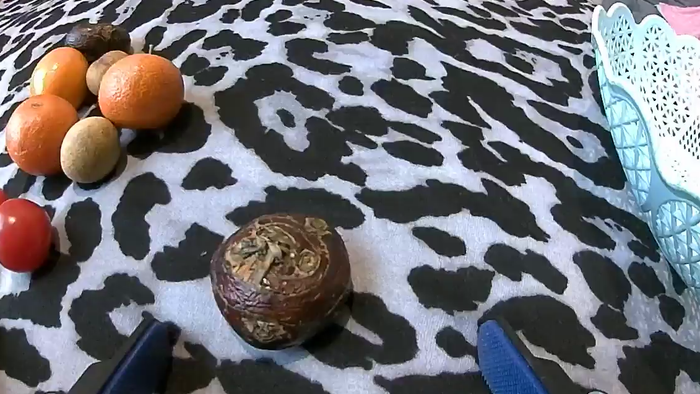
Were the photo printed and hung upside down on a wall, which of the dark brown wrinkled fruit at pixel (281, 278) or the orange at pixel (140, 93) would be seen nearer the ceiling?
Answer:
The dark brown wrinkled fruit.
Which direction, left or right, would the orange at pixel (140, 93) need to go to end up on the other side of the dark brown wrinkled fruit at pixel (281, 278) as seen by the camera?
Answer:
Right.
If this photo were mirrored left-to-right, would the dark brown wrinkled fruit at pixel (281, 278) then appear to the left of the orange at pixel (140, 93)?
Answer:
Yes.
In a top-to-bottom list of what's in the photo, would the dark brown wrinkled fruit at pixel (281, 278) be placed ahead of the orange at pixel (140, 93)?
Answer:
No.
